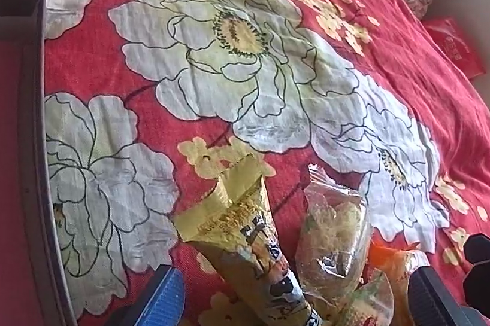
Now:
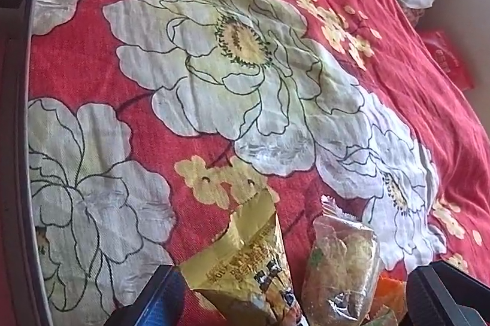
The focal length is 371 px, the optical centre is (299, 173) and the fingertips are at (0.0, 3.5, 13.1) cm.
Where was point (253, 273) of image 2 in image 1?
[240, 227]
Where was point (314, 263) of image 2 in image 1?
[306, 228]
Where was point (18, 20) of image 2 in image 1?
[31, 27]
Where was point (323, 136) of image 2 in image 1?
[318, 116]
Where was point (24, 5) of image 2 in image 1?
[36, 13]
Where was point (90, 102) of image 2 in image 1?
[100, 94]
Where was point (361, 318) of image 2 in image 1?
[352, 279]
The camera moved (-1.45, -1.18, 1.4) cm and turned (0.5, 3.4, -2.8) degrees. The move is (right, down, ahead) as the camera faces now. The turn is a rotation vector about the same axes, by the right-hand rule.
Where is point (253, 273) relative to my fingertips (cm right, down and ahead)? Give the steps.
In image 1: (240, 227)
Lens distortion: small
Without the rotation = (240, 227) rotated by (-0.5, -3.4, 2.8) degrees = (214, 227)
Disparity in y = 227 - 273 = -46 px
Pixels from centre = 227 - 173 = 54 px
Depth = (focal length · move down - pixels from centre · move ahead) / disparity = (371 · (-1.18) - 54 · 1.4) / (-46) = (-437.78 - 75.6) / (-46) = -513.38 / (-46) = 11.2 cm
Right of the camera = (x - centre x) · depth / focal length = (253 - 299) · 11.2 / 371 = -1.4 cm
Down from the camera = (y - centre y) · depth / focal length = (273 - 173) · 11.2 / 371 = 3.0 cm
From the fingertips = (right, down, depth) - fingertips = (-1.4, 3.0, 11.2) - (0.0, 3.5, 13.1) = (-1.4, -0.5, -1.9) cm
Would closing now pinch that exact spot? yes
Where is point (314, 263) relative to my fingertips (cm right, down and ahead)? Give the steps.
In image 1: (306, 228)
Lens distortion: small
Without the rotation = (306, 228) rotated by (-0.5, -3.4, 2.8) degrees = (281, 231)
Disparity in x = 281 - 314 = -33 px
Pixels from centre = 281 - 299 = -18 px
Depth = (focal length · move right - pixels from centre · move ahead) / disparity = (371 · (-1.45) - (-18) · 1.4) / (-33) = (-537.95 - (-25.2)) / (-33) = -512.75 / (-33) = 15.5 cm
Right of the camera = (x - centre x) · depth / focal length = (314 - 299) · 15.5 / 371 = 0.6 cm
Down from the camera = (y - centre y) · depth / focal length = (263 - 173) · 15.5 / 371 = 3.8 cm
From the fingertips = (right, down, depth) - fingertips = (0.6, 3.8, 15.5) - (0.0, 3.5, 13.1) = (0.6, 0.3, 2.4) cm
Would closing now pinch that exact spot? no
